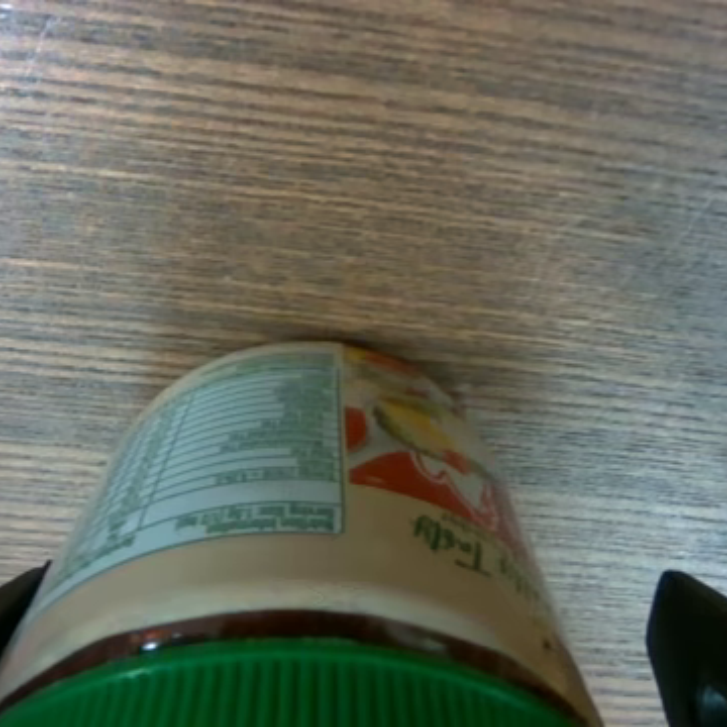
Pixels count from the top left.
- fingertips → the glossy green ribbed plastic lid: 5 cm
